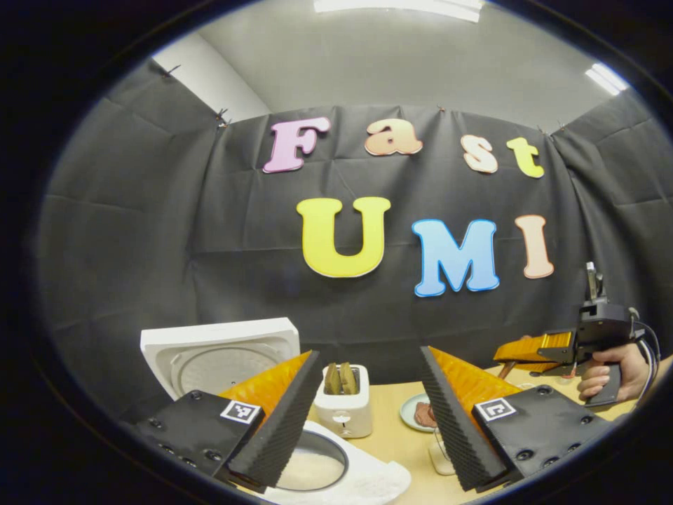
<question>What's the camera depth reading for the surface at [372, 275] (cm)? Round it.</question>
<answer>82 centimeters</answer>
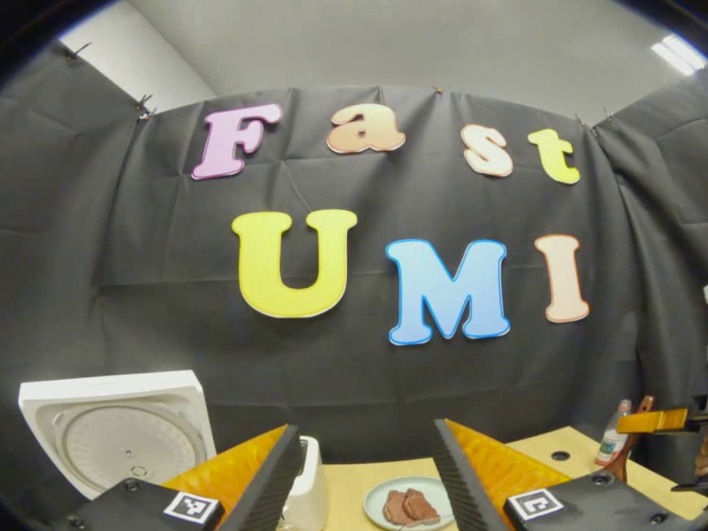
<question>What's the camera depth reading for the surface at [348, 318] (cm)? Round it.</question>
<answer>82 centimeters</answer>
